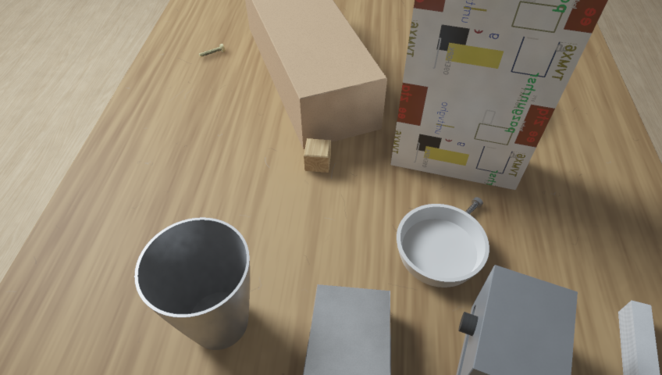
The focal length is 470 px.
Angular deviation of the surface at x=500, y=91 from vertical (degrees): 0
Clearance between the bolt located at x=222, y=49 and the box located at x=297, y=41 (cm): 4.0
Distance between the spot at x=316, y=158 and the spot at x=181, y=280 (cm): 16.9
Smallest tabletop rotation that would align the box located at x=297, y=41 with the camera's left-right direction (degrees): 70
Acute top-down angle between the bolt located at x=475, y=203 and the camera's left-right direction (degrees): 47
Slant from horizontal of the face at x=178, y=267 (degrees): 81
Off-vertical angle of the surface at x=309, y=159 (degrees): 2
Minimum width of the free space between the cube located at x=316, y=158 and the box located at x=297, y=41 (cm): 0.7
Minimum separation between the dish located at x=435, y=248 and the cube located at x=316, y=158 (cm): 9.2
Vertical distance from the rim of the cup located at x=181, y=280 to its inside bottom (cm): 8.3
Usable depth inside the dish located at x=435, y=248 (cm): 1.4
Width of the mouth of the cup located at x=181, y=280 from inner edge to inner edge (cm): 6.7
